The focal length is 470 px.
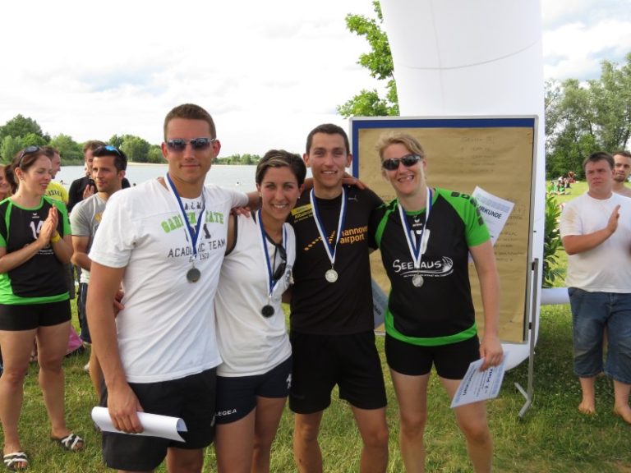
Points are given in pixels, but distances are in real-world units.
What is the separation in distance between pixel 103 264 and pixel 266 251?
2.27 ft

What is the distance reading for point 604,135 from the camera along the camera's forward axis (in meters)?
47.7

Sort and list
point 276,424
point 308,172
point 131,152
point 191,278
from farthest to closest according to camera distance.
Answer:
point 131,152, point 308,172, point 276,424, point 191,278

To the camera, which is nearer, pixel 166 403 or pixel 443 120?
pixel 166 403

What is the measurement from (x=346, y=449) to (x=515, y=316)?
187cm

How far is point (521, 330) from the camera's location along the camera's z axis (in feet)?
13.3

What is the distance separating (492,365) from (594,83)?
56.9 m

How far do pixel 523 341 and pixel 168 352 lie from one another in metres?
3.27

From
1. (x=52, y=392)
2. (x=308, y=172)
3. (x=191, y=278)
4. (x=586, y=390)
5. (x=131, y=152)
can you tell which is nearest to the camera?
(x=191, y=278)

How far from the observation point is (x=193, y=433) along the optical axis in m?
1.98

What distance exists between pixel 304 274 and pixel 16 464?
2399mm

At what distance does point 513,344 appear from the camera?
165 inches

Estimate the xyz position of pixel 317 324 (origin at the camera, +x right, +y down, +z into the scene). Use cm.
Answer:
(1, 45, 238)

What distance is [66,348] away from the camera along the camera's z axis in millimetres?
3287

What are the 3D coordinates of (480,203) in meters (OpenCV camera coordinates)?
(1.37, -0.28, 3.90)

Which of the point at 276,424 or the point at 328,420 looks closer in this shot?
the point at 276,424

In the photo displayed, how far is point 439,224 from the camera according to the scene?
2.36 meters

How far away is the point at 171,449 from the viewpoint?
2.05 m

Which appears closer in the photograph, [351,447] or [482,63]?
[351,447]

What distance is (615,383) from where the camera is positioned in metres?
3.91

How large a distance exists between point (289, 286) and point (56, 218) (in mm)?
1756

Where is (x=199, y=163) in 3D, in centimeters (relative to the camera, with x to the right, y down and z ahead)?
(-47, -29, 188)

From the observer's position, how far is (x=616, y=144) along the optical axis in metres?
46.7
